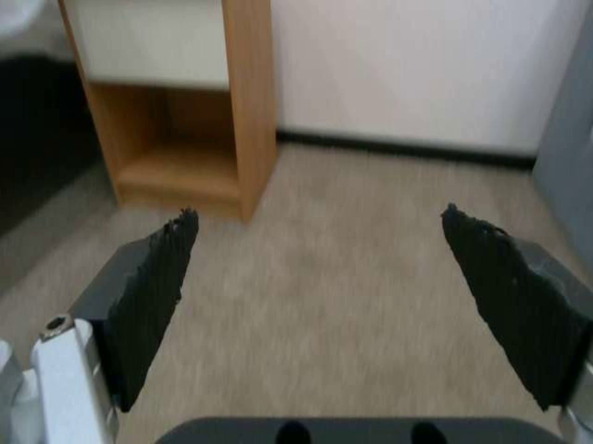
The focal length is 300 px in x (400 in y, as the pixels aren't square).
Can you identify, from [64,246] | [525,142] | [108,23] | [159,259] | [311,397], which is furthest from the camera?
[525,142]

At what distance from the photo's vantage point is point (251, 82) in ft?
2.428

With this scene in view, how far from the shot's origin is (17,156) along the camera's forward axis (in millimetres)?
744

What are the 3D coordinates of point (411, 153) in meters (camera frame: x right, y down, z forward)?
(0.375, -0.178, 1.009)

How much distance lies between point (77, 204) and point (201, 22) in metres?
0.582

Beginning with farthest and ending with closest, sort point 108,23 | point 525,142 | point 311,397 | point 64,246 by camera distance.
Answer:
point 525,142, point 64,246, point 108,23, point 311,397

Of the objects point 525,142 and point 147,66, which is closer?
point 147,66

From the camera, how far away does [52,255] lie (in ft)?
2.386

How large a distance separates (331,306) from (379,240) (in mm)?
211

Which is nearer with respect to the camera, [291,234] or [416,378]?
[416,378]

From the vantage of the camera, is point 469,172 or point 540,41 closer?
point 540,41

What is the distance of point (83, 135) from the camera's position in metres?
0.924

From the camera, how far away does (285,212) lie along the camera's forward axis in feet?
2.696

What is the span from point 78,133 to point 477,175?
48.42 inches

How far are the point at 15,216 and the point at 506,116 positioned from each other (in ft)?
4.569

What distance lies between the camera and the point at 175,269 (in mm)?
102

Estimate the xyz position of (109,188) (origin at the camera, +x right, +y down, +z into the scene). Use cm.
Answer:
(-58.0, -8.4, 91.6)

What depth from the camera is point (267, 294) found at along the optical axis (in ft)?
2.101

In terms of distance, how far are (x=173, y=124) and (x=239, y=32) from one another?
0.492 m

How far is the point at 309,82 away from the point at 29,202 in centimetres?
84.4

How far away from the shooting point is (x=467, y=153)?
0.969 metres

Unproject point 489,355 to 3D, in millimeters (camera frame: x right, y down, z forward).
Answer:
(341, 176, 538)

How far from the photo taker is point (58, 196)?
88.8 cm
